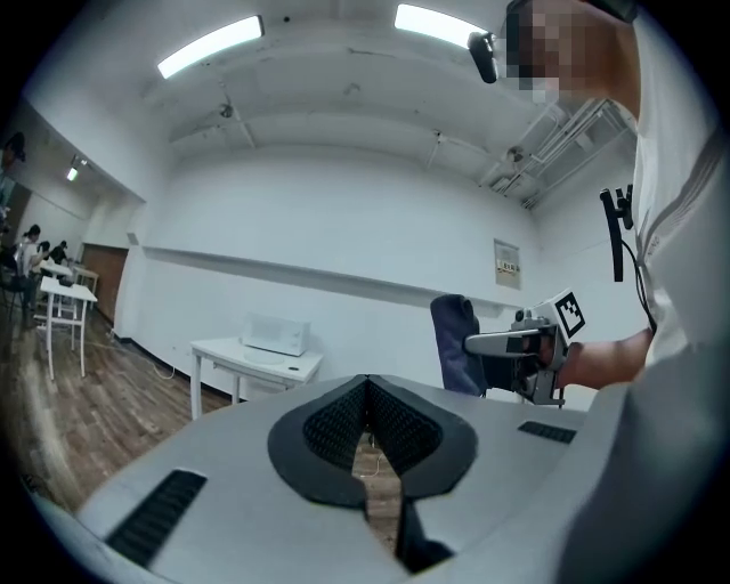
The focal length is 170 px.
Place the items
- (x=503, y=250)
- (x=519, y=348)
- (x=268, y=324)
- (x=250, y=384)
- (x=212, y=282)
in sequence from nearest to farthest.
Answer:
1. (x=519, y=348)
2. (x=268, y=324)
3. (x=250, y=384)
4. (x=212, y=282)
5. (x=503, y=250)

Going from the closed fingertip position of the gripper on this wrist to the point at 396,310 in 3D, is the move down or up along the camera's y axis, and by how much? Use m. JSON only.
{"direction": "down", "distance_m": 0.145}

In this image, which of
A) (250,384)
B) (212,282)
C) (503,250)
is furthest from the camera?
(503,250)

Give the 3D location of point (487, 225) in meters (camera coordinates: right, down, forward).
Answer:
(1.461, -0.790, 1.755)

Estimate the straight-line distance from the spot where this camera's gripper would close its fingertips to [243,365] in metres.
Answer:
1.035

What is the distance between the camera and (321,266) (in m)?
1.517

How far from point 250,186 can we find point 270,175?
0.279 m

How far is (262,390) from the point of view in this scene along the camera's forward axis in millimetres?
1423

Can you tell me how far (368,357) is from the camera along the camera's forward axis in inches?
61.58

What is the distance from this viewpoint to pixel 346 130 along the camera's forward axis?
157.9cm

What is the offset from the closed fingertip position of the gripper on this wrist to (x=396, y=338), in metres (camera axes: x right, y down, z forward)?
(0.279, 0.408, 1.500)

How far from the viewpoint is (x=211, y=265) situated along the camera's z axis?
159.5 cm

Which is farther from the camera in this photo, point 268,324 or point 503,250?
point 503,250

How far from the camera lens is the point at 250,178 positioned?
164.2 centimetres

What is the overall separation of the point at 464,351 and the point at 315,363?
1.128 metres

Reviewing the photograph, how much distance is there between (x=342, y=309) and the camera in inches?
63.82

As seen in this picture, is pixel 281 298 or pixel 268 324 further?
pixel 281 298

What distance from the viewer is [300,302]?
5.255ft

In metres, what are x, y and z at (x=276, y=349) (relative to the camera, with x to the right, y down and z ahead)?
(-0.653, 0.430, 1.130)

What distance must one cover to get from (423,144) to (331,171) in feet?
3.736

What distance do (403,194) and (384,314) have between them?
4.293ft

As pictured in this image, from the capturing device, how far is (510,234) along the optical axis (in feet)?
5.808

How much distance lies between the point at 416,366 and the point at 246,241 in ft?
6.969

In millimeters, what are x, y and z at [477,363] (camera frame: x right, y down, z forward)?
(149, 98, 198)

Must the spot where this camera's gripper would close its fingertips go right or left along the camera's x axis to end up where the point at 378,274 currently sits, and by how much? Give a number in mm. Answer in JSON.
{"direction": "right", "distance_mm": 97}

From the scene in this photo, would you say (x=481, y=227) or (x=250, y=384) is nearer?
(x=250, y=384)

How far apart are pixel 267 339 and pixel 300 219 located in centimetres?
116.5
